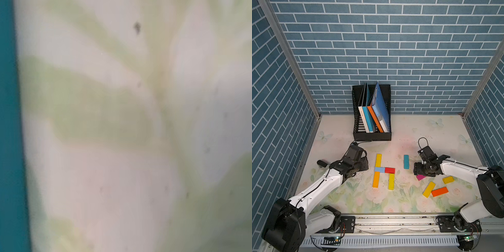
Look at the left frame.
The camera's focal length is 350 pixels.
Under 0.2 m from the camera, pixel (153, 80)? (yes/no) yes
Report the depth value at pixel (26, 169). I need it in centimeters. Roughly 11.5 cm from the viewpoint.
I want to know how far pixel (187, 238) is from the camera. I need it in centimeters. The camera is 9.2 cm from pixel (187, 238).
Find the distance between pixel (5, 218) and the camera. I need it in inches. That's 4.2 in.
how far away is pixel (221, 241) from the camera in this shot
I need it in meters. It's 0.088 m away.
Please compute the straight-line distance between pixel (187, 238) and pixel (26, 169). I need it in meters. Roughly 0.053 m.
